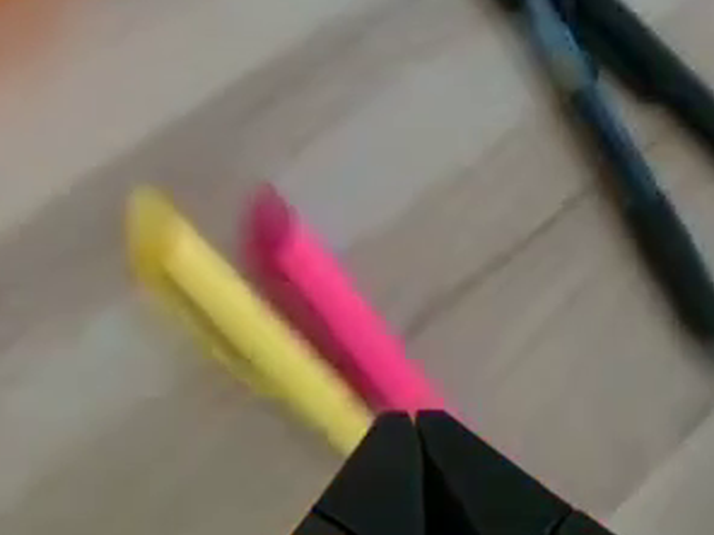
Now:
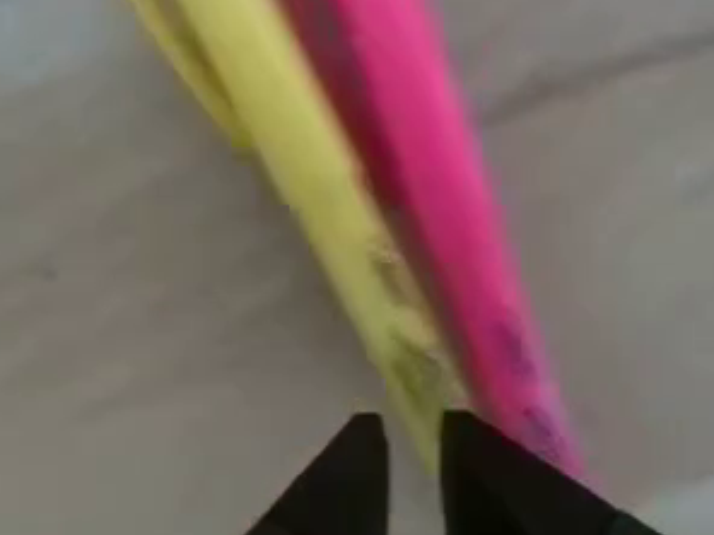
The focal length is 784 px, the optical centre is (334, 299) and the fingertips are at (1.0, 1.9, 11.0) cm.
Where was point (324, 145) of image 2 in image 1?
[318, 379]
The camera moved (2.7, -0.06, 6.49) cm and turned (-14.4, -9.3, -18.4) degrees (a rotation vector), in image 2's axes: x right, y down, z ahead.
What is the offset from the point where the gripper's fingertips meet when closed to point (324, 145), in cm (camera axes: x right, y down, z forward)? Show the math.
Same point in image 1: (318, 379)
Lens distortion: small
With the camera's turn undone = (318, 379) rotated by (14.4, 9.3, 18.4) degrees = (452, 195)
Shift in x = 452 - 324 = 128 px
Pixels from centre = 452 - 334 = 118 px
Depth = (focal length × move right - pixels from centre × move ahead) / shift = (784 × 2.7 - 118 × 6.49) / 128 = (2116.8 - 765.82) / 128 = 1350.98 / 128 = 10.6 cm
Right of the camera = (x - centre x) × depth / focal length = (324 - 334) × 10.6 / 784 = -0.1 cm
Down from the camera = (y - centre y) × depth / focal length = (145 - 299) × 10.6 / 784 = -2.1 cm
Offset = (right, down, depth) - fingertips = (-0.1, -2.1, 10.6) - (1.0, 1.9, 11.0) = (-1.1, -4.0, -0.4) cm
Would the fingertips close on that exact spot? no
